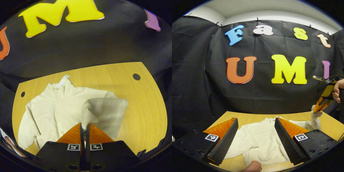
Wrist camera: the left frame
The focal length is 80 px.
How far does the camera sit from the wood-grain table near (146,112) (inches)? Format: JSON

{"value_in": 11.3}

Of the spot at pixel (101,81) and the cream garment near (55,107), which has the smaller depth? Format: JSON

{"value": "cream garment near (55,107)"}

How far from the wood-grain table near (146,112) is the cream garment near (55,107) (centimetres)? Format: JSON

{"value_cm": 49.1}

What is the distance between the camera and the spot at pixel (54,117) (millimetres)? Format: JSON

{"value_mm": 339}

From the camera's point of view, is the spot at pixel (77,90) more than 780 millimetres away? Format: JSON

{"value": false}

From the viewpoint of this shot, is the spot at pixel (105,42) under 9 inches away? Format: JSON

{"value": false}

